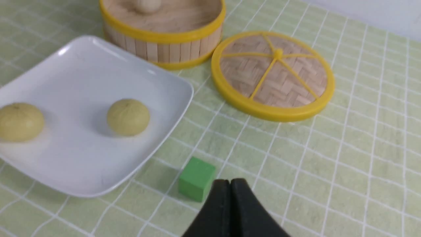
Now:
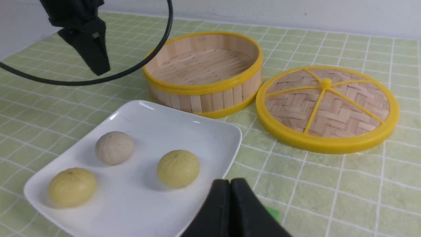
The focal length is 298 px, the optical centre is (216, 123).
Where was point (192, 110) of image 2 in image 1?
[147, 58]
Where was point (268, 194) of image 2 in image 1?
[209, 150]
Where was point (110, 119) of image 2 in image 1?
[59, 53]
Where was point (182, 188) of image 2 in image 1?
[131, 136]
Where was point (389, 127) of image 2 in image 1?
[321, 103]
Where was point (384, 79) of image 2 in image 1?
[329, 57]
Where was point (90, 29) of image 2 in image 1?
moved
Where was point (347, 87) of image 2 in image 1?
[295, 60]
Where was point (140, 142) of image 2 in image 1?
[91, 83]
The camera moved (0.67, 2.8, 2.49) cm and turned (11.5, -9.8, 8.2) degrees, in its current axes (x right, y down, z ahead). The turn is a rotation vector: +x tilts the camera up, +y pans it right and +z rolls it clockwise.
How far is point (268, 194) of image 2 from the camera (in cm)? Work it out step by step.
Same point in image 1: (209, 150)
Lens distortion: small
With the camera's turn undone = (209, 150) rotated by (-11.5, 9.8, -8.2) degrees = (270, 210)
Parallax in y = 210 - 194 = 16 px
Pixels from centre = 210 - 123 = 87 px
Depth = (focal length * move down - pixels from centre * move ahead) / parallax = (298 * 2.8 - 87 * 2.49) / 16 = (834.4 - 216.63) / 16 = 617.77 / 16 = 38.6 cm
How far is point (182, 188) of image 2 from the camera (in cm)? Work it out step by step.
Same point in image 1: (131, 136)
Lens distortion: small
With the camera's turn undone = (131, 136) rotated by (-11.5, 9.8, -8.2) degrees = (189, 204)
Parallax in y = 204 - 188 = 16 px
Pixels from centre = 204 - 123 = 81 px
Depth = (focal length * move down - pixels from centre * move ahead) / parallax = (298 * 2.8 - 81 * 2.49) / 16 = (834.4 - 201.69) / 16 = 632.71 / 16 = 39.5 cm
